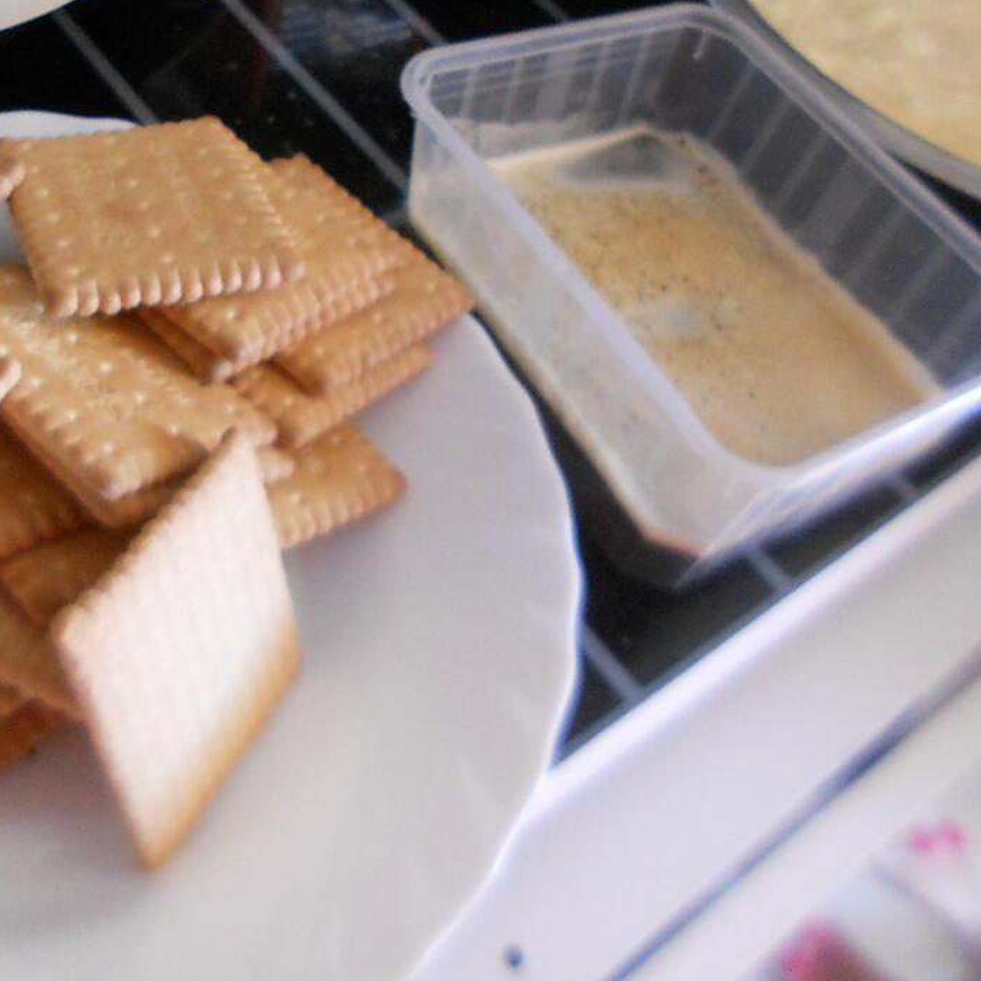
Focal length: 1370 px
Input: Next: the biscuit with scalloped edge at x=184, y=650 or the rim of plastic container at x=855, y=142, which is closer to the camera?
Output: the biscuit with scalloped edge
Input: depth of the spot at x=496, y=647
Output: around 22.6cm
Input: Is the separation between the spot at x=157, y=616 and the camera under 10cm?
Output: nope
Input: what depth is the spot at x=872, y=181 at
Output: around 32.7cm
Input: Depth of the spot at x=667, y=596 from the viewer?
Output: around 26.4cm
